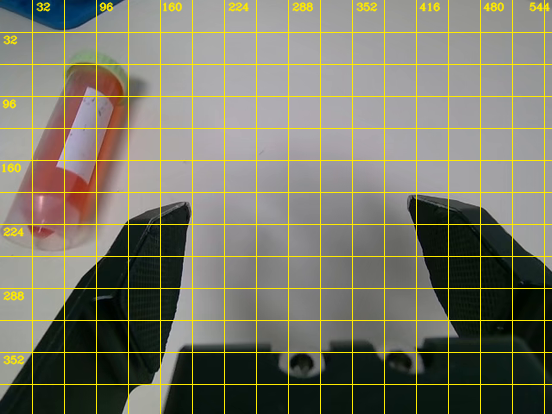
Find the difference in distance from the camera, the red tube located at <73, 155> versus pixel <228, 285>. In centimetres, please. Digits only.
2.7
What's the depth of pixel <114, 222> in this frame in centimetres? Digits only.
17.1
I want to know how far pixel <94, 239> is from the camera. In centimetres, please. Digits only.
16.5
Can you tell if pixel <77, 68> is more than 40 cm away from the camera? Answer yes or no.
No.
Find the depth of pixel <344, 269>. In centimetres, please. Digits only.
15.1
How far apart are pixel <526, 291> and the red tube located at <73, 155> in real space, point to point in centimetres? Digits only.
18.7
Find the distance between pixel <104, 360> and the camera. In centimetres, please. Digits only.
6.1
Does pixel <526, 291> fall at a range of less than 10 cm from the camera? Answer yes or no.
Yes.
